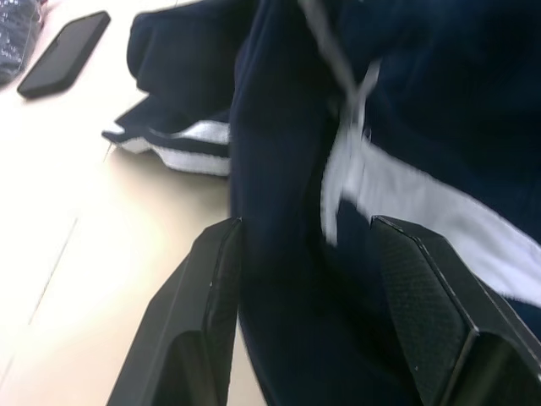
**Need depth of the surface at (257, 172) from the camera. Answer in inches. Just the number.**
4.6

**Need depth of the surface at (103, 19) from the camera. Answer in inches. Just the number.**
15.3

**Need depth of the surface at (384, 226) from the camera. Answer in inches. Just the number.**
3.6

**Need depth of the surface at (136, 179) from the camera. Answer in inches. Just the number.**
8.7

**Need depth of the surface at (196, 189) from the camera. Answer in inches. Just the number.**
7.7

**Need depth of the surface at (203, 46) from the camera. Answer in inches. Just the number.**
7.3

